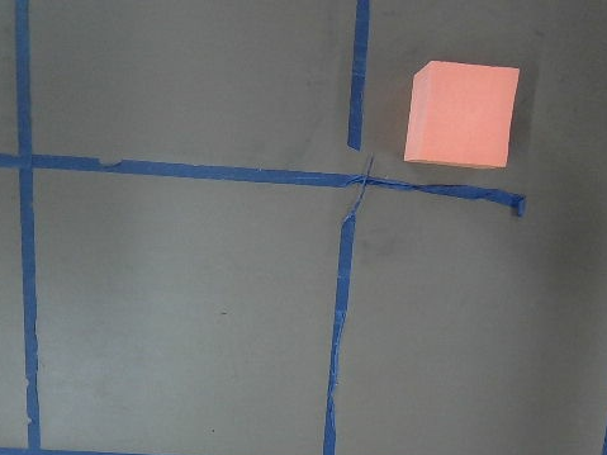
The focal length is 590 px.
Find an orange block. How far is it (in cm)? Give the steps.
Location: (460, 117)
Opposite edges: (457, 165), (466, 64)
Span in the image = sqrt((466 - 457)^2 + (165 - 64)^2) = 101 px
Actual span ≈ 6.2 cm
Distance from the camera = focal length * actual span / span in the image = 590 * 6.2 / 101 = 36.2 cm
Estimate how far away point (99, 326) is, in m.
0.463
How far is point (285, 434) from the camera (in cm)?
48.7
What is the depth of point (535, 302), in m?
0.468
